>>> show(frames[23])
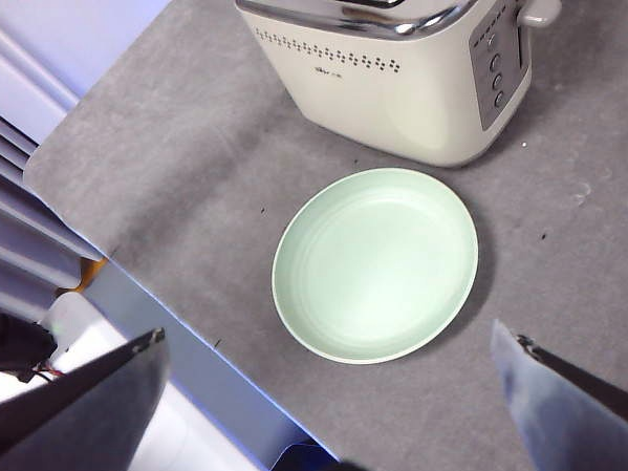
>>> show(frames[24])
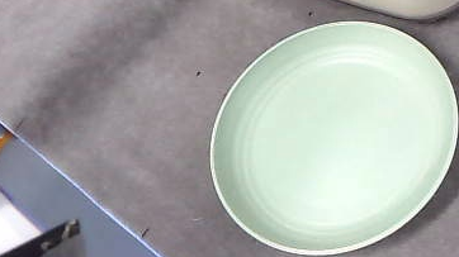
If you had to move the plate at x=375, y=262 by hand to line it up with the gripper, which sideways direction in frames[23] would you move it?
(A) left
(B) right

A

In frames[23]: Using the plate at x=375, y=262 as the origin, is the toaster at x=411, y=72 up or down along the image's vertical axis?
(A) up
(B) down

A

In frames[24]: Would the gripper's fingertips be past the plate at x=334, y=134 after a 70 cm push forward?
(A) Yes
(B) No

A

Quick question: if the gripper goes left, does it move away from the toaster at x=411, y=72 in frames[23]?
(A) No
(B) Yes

B

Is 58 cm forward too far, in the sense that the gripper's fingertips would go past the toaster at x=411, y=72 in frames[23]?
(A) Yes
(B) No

A

